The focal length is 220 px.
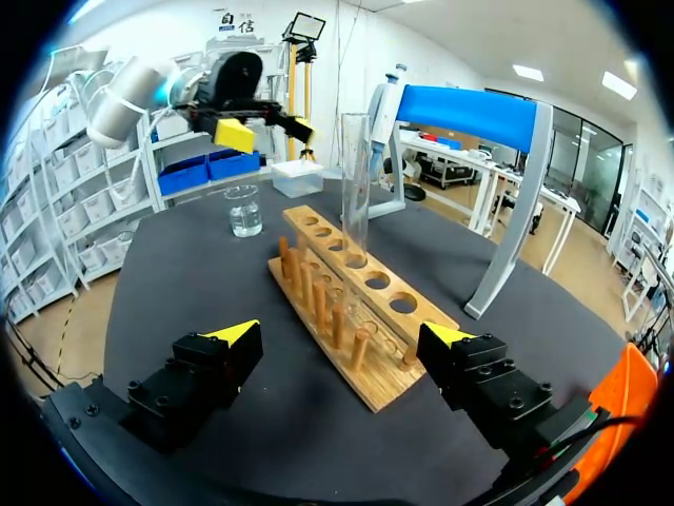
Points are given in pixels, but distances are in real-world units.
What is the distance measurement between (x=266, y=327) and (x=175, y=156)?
224.0cm

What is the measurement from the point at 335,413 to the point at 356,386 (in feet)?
0.11

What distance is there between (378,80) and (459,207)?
198.1 centimetres

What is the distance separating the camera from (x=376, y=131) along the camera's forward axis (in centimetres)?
30.7

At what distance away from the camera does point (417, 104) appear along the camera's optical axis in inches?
10.75

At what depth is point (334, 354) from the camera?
0.19m

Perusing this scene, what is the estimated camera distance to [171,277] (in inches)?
11.21

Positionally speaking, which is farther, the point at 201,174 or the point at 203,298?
the point at 201,174

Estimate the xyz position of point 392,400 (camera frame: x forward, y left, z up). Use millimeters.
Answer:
(153, -43, -131)

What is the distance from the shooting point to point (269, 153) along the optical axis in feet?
6.92

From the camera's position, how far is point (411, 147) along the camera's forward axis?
73.91 inches

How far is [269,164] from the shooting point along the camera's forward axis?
5.725 ft

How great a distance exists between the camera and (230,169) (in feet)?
4.83

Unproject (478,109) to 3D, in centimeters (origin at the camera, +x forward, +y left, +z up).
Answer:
(20.0, -17.2, 17.2)

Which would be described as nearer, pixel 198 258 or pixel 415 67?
pixel 198 258

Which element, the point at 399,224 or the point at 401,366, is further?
the point at 399,224

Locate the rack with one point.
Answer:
(347,306)

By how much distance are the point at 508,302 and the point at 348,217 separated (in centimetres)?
27.6
